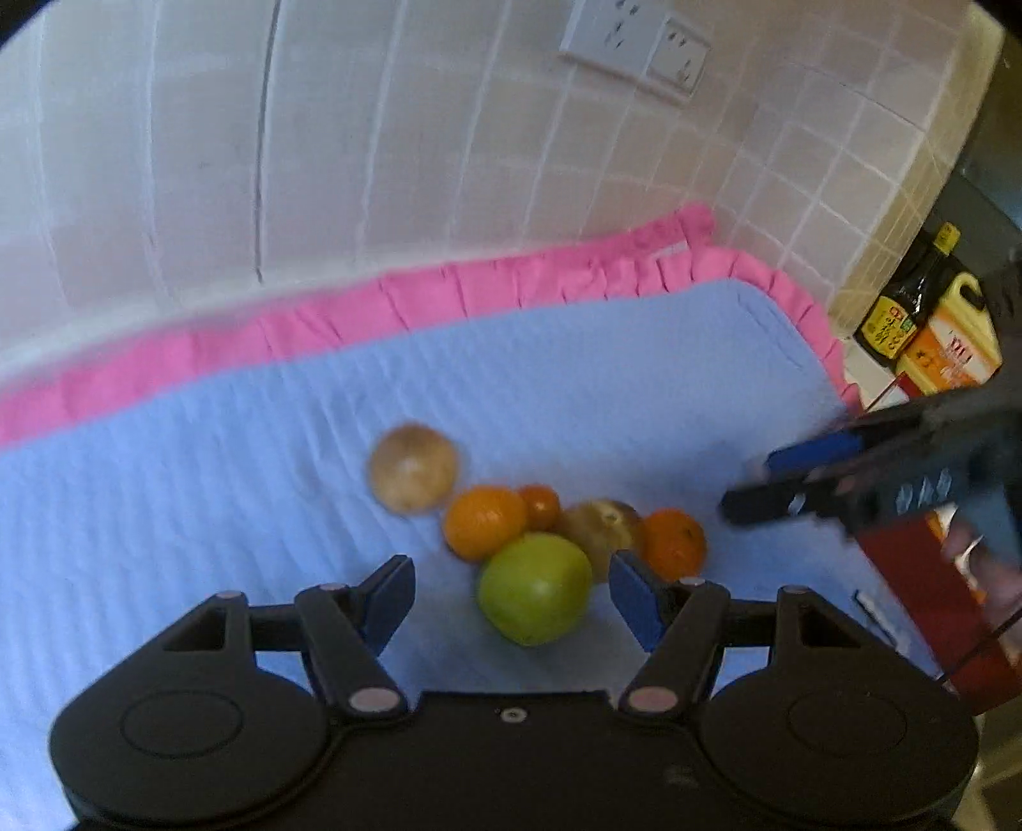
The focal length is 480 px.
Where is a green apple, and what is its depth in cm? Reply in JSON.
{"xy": [534, 590], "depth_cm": 18.0}
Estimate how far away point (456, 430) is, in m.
0.273
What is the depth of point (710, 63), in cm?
32.8
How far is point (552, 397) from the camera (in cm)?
31.4
